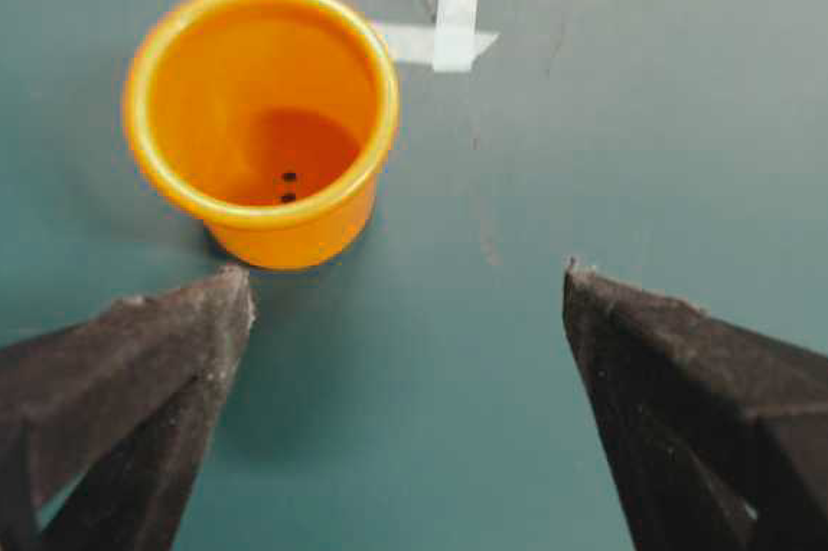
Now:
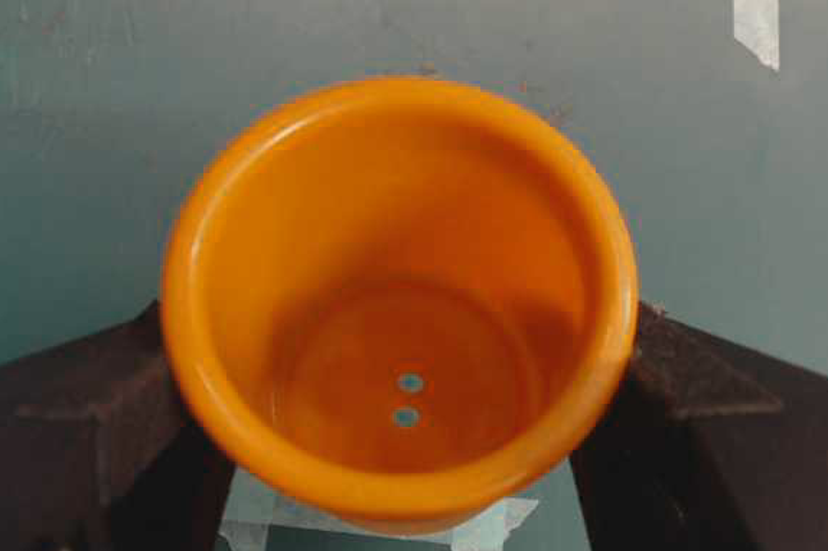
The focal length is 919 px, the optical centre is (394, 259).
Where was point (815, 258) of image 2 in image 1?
out of view
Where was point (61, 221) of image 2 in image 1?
out of view
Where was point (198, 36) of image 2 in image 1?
out of view
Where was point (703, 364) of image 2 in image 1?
on the gripper
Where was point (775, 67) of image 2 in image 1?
out of view
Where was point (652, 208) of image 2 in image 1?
out of view
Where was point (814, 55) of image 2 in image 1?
out of view
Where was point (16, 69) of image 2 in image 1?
out of view
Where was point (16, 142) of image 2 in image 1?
out of view
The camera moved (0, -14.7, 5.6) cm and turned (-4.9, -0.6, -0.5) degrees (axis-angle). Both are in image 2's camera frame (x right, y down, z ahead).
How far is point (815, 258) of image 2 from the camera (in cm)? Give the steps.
Same point in image 1: out of view, so can't triangulate
Estimated depth ≈ 22.8 cm
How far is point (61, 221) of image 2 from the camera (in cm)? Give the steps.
Same point in image 1: out of view, so can't triangulate
Estimated depth ≈ 22.5 cm
